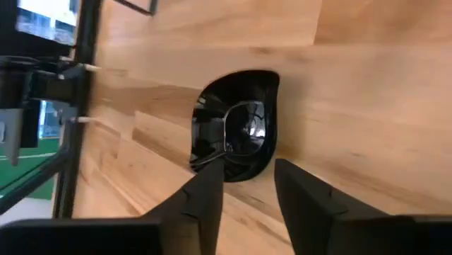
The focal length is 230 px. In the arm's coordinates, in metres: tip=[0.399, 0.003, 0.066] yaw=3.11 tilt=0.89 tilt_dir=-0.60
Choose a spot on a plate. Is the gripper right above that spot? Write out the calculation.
Plate: at (236, 127)
Going straight down, the gripper lands at: (318, 160)
Gap right in the picture ≈ -0.052 m
Gap up in the picture ≈ 0.023 m
Picture right, in the arm's axes = (cos(yaw), sin(yaw)) = (cos(3.11), sin(3.11)) = (-1.000, 0.032)
Picture up, in the arm's axes = (-sin(yaw), cos(yaw)) = (-0.032, -1.000)
Move = gap right × picture right + gap up × picture up = -0.052 × (-1.000, 0.032) + 0.023 × (-0.032, -1.000) = (0.051, -0.025) m
Target = tip + move = (0.399, 0.003) + (0.051, -0.025) = (0.450, -0.022) m
Length of the move = √(0.051² + (-0.025)²) = 0.057 m
Lined up (within 0.02 m)? 0.057 ≥ 0.02, so no
